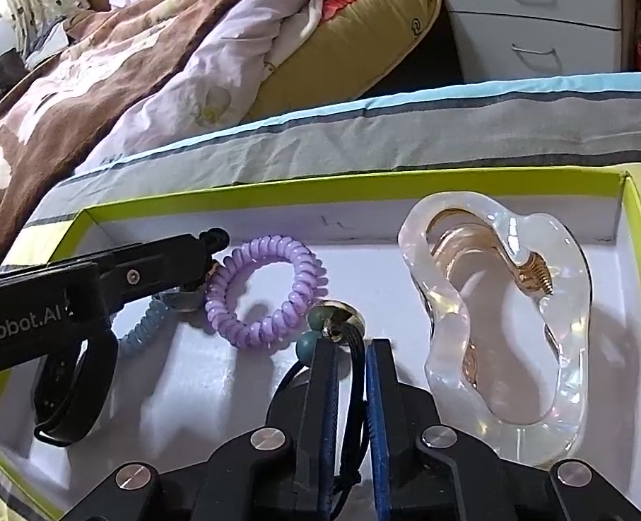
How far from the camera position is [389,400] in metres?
0.092

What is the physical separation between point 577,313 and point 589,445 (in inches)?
1.82

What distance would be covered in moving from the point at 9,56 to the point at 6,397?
8.319ft

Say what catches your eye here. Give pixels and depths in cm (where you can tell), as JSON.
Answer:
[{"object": "gold round charm", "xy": [334, 316], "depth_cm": 14.1}, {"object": "thin black cord", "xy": [352, 420]}, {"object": "teal bead", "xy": [307, 346]}, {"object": "clear wavy dish", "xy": [500, 392]}]

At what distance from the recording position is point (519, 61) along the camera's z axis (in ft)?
2.557

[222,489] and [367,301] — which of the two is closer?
[222,489]

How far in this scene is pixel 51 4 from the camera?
6.107 feet

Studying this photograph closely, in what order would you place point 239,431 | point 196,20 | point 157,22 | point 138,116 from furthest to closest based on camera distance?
point 157,22
point 196,20
point 138,116
point 239,431

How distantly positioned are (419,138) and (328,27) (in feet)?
1.931

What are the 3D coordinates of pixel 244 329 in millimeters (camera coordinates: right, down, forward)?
(-30, 27, 167)

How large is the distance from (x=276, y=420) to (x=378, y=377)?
0.088 ft

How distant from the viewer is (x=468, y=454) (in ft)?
0.235

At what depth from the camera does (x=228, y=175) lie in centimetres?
25.1

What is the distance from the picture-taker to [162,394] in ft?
0.552

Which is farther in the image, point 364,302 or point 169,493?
point 364,302

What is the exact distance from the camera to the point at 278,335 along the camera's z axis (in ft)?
0.532

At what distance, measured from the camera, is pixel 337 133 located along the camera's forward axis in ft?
0.771

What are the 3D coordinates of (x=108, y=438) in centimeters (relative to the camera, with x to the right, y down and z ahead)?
(-9.4, 7.8, 16.4)
